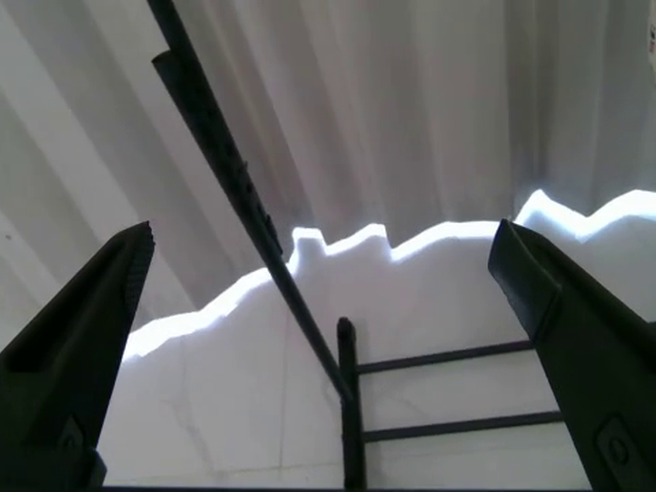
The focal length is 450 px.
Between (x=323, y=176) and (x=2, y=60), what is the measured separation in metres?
0.71

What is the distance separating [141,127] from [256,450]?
2.357ft

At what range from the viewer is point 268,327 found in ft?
3.47

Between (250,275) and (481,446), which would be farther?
(250,275)

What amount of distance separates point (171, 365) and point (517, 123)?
0.96m

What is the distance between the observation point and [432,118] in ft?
3.18

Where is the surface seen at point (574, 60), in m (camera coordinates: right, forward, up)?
(0.487, 0.928, 0.369)

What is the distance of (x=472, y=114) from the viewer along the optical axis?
0.96 meters

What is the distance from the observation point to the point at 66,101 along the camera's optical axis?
0.87 metres

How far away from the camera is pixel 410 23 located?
0.85 m

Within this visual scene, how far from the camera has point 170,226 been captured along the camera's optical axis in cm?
106.6

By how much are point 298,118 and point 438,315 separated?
0.54 metres

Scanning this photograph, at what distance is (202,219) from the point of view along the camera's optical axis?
1.10m

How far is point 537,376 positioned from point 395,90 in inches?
24.30

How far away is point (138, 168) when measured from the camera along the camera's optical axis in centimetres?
98.6

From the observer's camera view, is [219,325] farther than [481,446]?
Yes

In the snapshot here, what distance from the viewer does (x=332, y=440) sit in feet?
2.78

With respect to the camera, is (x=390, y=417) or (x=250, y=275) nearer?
(x=390, y=417)

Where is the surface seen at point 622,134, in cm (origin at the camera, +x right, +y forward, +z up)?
(62.0, 99.8, 23.7)

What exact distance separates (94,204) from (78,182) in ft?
0.20

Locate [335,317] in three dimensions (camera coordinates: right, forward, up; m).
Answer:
(0.013, 1.050, -0.169)
